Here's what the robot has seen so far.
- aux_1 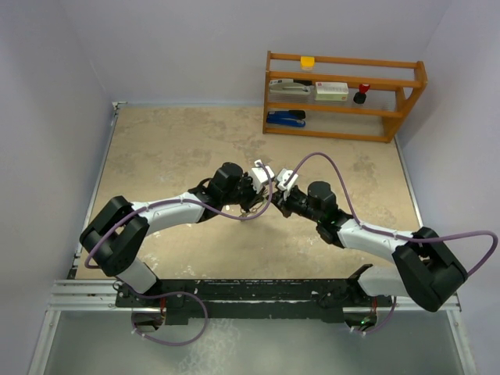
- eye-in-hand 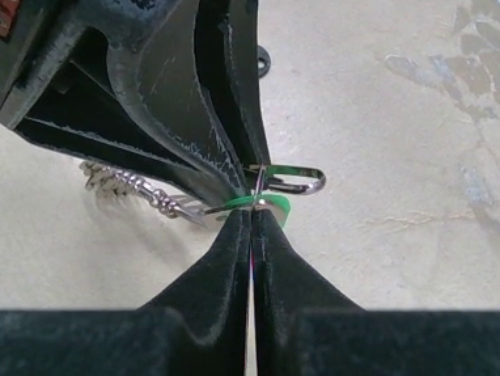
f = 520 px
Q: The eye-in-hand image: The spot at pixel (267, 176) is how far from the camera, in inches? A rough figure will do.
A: ~7 inches
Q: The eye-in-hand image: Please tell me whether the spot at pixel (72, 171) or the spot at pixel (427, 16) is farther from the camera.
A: The spot at pixel (427, 16)
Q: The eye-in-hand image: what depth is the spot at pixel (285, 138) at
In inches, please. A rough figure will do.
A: ~11 inches
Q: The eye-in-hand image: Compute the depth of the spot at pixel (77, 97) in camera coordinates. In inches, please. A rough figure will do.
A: ~5 inches
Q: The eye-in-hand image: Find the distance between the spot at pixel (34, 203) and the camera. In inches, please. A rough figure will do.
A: ~10 inches
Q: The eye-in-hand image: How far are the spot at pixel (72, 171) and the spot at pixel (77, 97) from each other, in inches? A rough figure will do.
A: ~6 inches
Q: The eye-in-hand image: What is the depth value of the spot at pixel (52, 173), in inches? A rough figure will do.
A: ~10 inches
